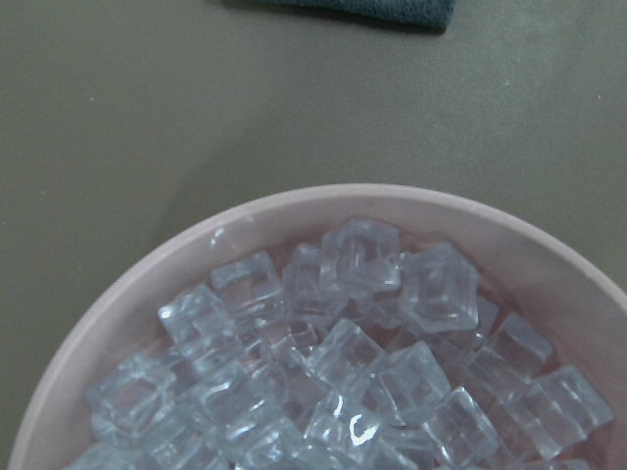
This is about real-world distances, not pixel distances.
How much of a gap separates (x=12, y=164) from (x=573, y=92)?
28.8cm

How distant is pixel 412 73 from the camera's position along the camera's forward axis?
0.757ft

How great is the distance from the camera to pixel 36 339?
22.6cm

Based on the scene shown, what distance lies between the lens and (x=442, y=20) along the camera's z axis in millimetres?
227

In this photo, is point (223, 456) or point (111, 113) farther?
point (111, 113)

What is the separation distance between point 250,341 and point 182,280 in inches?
1.47

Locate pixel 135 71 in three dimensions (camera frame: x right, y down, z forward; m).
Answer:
(-0.092, -0.083, 0.232)

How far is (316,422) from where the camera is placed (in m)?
0.167

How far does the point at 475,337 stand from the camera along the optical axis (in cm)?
17.3

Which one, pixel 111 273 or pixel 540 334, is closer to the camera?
pixel 540 334

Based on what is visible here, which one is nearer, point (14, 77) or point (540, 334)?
point (540, 334)

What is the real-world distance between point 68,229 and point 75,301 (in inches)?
1.43

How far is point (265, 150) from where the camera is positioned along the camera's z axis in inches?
9.04

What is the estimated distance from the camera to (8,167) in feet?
0.756

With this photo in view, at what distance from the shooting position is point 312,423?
0.544 ft

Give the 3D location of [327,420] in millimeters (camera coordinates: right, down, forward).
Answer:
(5, 69, 167)

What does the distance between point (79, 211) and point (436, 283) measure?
17.8cm

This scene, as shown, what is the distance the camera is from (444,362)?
0.575 ft

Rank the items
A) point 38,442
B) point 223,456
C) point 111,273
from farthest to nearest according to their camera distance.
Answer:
point 111,273, point 223,456, point 38,442

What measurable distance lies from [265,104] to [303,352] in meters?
0.127

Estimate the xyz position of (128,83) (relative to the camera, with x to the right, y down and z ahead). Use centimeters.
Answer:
(-9.5, -7.7, 23.2)

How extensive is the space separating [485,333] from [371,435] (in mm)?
57

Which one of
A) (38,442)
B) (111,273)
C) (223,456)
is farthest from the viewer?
(111,273)
